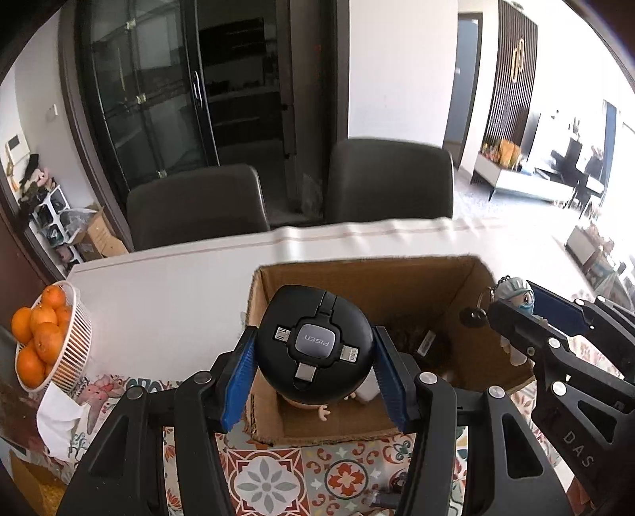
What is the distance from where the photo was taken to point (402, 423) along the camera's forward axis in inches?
2.49

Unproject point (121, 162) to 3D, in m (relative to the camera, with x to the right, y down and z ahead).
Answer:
(-1.202, -0.669, 1.045)

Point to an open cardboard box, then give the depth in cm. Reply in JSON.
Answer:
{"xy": [416, 274], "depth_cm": 23.2}

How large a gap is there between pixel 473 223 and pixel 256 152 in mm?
2705

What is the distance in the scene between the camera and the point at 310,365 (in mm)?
94

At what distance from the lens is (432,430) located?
5.1cm

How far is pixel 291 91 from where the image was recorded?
3.632ft

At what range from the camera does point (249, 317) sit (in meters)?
0.179

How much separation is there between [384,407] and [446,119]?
1.480m

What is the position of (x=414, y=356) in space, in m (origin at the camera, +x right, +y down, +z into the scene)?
(0.121, 0.104, 0.264)

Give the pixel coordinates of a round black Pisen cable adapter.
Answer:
[314, 348]

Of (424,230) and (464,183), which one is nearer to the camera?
(424,230)

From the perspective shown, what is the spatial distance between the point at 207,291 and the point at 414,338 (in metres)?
0.333

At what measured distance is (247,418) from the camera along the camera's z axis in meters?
0.130

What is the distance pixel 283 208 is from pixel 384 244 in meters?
1.453

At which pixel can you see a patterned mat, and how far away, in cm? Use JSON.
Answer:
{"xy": [310, 471], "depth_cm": 21.1}

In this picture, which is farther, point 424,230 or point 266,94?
point 266,94

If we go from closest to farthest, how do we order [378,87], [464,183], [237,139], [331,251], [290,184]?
[331,251]
[378,87]
[290,184]
[464,183]
[237,139]

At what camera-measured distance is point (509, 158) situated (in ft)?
5.420

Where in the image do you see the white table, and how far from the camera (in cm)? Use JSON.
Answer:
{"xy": [166, 293], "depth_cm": 38.8}

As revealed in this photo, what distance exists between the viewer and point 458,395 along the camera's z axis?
6.7 cm
